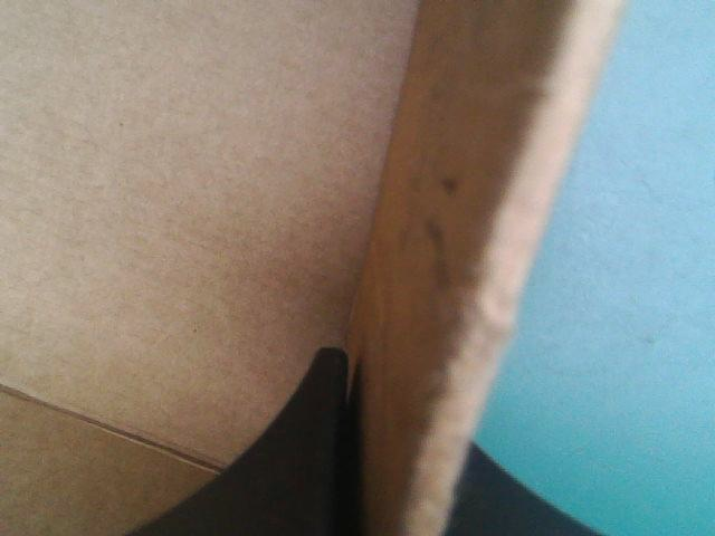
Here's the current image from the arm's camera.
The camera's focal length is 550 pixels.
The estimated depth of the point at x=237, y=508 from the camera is 6.4 cm.
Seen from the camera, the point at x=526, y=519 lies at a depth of 6.3 cm.
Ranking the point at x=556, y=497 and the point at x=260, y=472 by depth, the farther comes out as the point at x=556, y=497.
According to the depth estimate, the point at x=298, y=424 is 8.6 cm from the camera.
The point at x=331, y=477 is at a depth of 7.4 cm.
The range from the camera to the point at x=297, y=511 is 6.3 cm.
